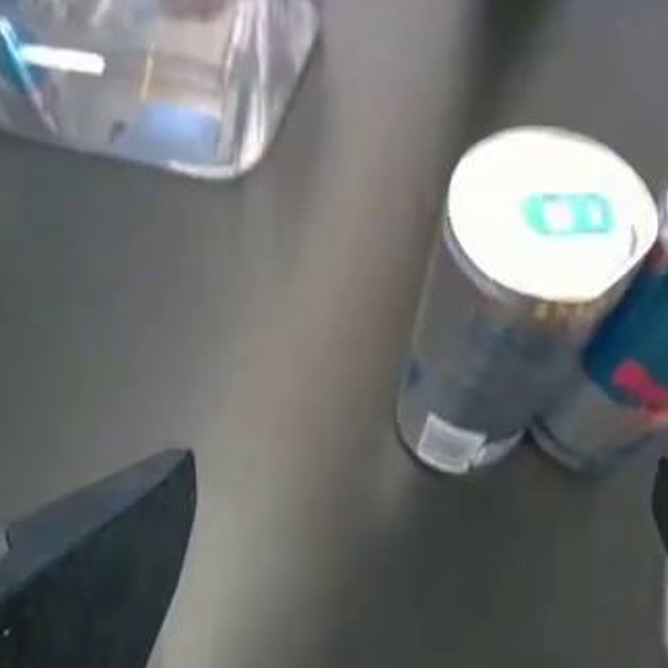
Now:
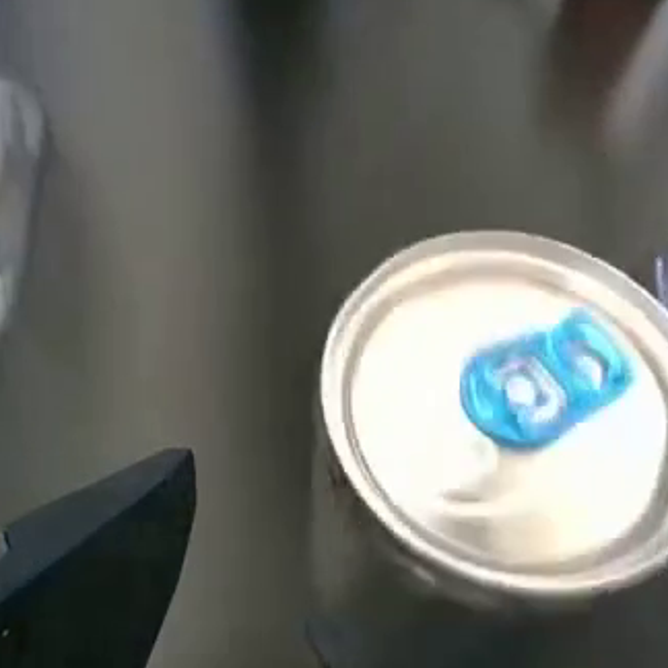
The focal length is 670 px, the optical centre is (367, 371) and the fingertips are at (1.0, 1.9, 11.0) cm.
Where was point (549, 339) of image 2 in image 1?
[578, 194]
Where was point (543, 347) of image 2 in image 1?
[573, 197]
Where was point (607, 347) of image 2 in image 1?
[607, 206]
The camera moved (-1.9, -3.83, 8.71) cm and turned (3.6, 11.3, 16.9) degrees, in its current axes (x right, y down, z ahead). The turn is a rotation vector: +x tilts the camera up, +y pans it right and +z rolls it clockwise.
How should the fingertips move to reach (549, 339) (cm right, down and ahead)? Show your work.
Match in image 1: (578, 194)
Lens distortion: small
Corrected for the turn = (578, 194) rotated by (-3.6, -11.3, -16.9) degrees = (388, 211)
Parallax in x = 388 - 549 = -161 px
Pixels from centre = 388 - 367 = 21 px
Depth = (focal length * move right - pixels from centre * move ahead) / parallax = (670 * (-1.9) - 21 * 8.71) / (-161) = (-1273 - 182.91) / (-161) = -1455.91 / (-161) = 9.0 cm
Right of the camera = (x - centre x) * depth / focal length = (549 - 367) * 9.0 / 670 = 2.4 cm
Down from the camera = (y - centre y) * depth / focal length = (339 - 371) * 9.0 / 670 = -0.4 cm
Offset = (right, down, depth) - fingertips = (2.4, -0.4, 9.0) - (1.0, 1.9, 11.0) = (1.4, -2.3, -2.0) cm
Is that point where the fingertips would close? no
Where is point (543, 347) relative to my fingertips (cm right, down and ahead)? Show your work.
Match in image 1: (573, 197)
Lens distortion: small
Corrected for the turn = (573, 197) rotated by (-3.6, -11.3, -16.9) degrees = (385, 215)
Parallax in x = 385 - 543 = -158 px
Pixels from centre = 385 - 367 = 18 px
Depth = (focal length * move right - pixels from centre * move ahead) / parallax = (670 * (-1.9) - 18 * 8.71) / (-158) = (-1273 - 156.78) / (-158) = -1429.78 / (-158) = 9.0 cm
Right of the camera = (x - centre x) * depth / focal length = (543 - 367) * 9.0 / 670 = 2.4 cm
Down from the camera = (y - centre y) * depth / focal length = (347 - 371) * 9.0 / 670 = -0.3 cm
Offset = (right, down, depth) - fingertips = (2.4, -0.3, 9.0) - (1.0, 1.9, 11.0) = (1.4, -2.2, -2.0) cm
Is that point where the fingertips would close? no
